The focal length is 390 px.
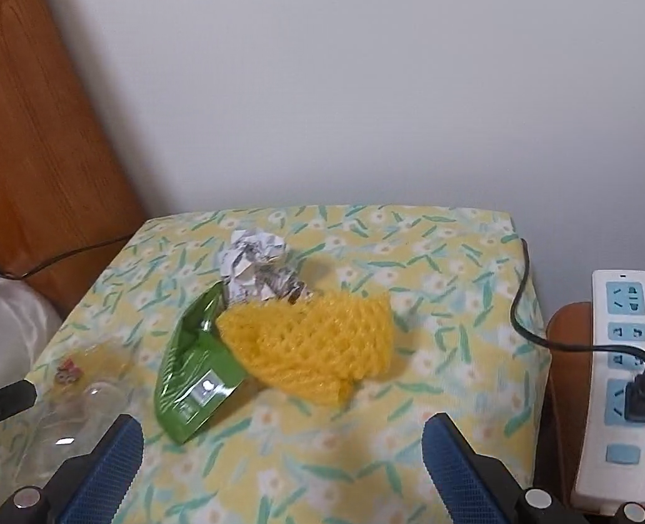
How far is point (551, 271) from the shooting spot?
37.3 cm

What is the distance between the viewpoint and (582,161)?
297 mm

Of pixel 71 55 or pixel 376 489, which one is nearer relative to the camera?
pixel 376 489

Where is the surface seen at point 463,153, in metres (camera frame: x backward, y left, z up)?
(-0.331, -0.131, 0.103)

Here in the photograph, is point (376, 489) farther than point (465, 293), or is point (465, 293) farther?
point (465, 293)

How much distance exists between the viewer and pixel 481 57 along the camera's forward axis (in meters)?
0.274

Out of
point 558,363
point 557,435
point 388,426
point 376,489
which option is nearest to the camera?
point 376,489

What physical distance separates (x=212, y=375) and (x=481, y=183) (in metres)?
0.291

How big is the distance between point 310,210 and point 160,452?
25.0cm

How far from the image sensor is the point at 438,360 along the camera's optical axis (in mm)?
223

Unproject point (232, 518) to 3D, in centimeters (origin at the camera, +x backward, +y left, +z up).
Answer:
(-16.6, 4.5, -13.5)

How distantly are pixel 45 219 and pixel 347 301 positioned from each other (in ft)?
1.060

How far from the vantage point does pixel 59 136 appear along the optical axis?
327mm

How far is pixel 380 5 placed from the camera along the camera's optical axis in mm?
268

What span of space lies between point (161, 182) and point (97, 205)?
84mm

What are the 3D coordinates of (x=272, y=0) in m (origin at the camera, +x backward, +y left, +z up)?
(-0.280, 0.036, 0.233)

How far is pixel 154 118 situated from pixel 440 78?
297 mm

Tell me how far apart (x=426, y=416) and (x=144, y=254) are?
313 millimetres

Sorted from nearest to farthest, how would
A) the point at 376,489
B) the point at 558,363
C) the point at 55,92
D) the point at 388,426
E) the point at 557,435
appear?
the point at 376,489 < the point at 388,426 < the point at 557,435 < the point at 558,363 < the point at 55,92

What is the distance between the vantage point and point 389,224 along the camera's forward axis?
1.086ft

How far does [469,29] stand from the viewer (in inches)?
10.30

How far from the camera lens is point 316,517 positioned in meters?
0.162

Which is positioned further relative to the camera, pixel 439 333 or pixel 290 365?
pixel 439 333
